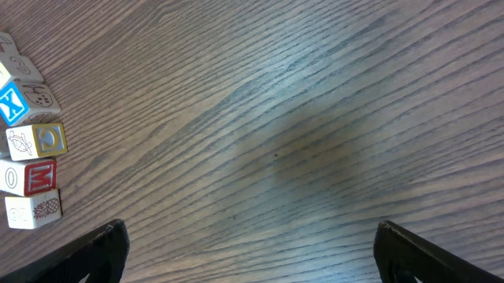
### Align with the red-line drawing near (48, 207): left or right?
left

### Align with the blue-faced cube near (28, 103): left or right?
left

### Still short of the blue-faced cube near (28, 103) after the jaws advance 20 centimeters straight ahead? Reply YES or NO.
NO

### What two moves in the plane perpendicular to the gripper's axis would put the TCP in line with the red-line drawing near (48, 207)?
left 19.7 centimeters; down 9.1 centimeters

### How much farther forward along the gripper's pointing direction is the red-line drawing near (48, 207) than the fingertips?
about 12.4 centimeters

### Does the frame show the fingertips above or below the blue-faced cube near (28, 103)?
below

